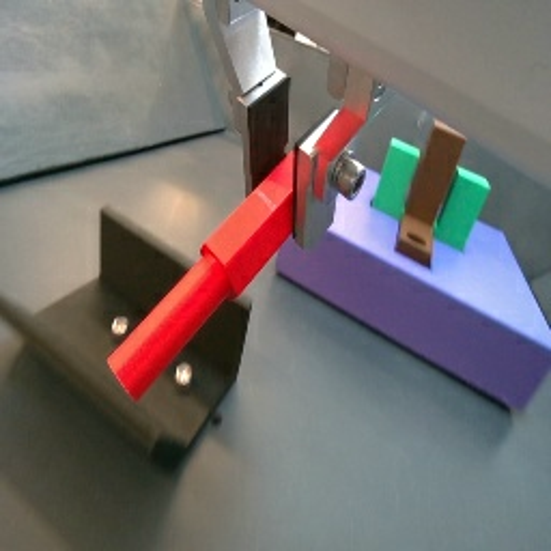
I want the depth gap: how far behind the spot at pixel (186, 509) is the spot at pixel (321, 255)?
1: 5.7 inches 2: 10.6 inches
1

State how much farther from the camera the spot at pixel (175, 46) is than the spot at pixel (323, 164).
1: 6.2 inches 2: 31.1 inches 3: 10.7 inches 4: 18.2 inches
4

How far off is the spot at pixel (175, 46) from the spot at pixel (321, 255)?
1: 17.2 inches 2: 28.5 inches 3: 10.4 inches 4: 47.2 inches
1

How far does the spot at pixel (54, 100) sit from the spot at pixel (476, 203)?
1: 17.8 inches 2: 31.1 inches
1

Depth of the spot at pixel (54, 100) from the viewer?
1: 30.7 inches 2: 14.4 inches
2

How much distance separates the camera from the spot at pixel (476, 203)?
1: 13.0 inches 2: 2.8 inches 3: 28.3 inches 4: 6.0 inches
1

